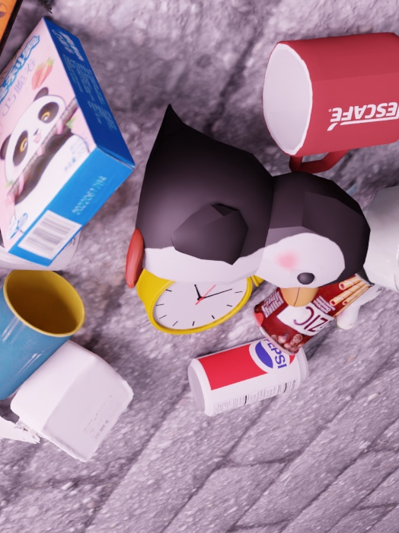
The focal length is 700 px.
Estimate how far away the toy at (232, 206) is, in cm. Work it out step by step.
Opposite edges: (139, 193), (369, 243)
Actual size: about 18.6 cm
Size in the image = sqrt((369 - 139)^2 + (243 - 193)^2) = 235 px
Distance from the camera = focal length * actual size / size in the image = 700 * 18.6 / 235 = 55.4 cm
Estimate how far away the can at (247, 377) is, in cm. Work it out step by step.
Opposite edges: (190, 391), (305, 355)
Actual size: about 14.4 cm
Size in the image = sqrt((305 - 190)^2 + (391 - 355)^2) = 121 px
Distance from the camera = focal length * actual size / size in the image = 700 * 14.4 / 121 = 83.3 cm
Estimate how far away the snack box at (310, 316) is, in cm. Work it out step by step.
Opposite edges: (268, 339), (357, 275)
Actual size: about 12.1 cm
Size in the image = sqrt((357 - 268)^2 + (339 - 275)^2) = 110 px
Distance from the camera = focal length * actual size / size in the image = 700 * 12.1 / 110 = 77.0 cm
